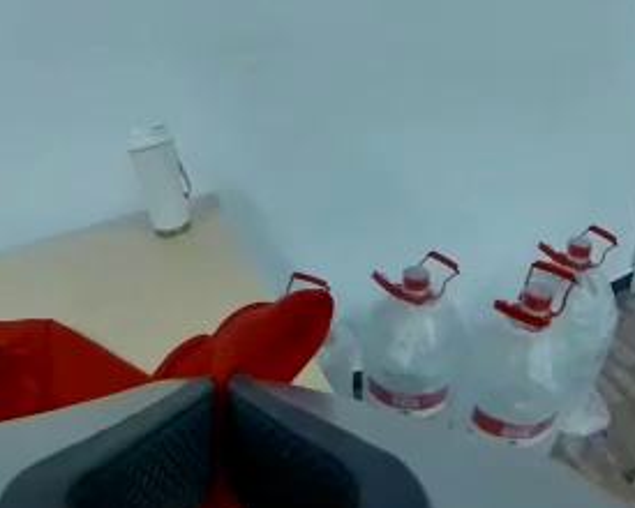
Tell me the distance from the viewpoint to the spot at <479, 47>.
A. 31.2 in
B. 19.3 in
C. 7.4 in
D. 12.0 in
A
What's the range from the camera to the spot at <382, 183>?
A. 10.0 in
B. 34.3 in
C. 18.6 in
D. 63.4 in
B
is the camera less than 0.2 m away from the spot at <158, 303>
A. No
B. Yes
A
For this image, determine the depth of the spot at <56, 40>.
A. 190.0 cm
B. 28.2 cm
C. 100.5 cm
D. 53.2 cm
D
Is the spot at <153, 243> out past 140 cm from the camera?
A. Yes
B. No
B
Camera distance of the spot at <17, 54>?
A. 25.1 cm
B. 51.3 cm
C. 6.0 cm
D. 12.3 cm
B
